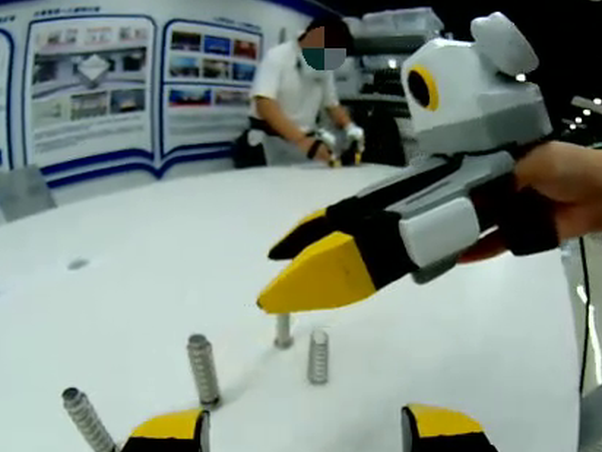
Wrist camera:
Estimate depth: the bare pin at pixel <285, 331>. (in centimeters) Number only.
24.4

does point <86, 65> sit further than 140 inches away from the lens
no

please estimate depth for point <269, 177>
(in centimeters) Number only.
110.1

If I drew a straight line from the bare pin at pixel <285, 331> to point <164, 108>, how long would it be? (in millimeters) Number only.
2294

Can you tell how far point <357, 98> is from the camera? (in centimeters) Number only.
236.5

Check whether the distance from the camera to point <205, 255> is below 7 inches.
no

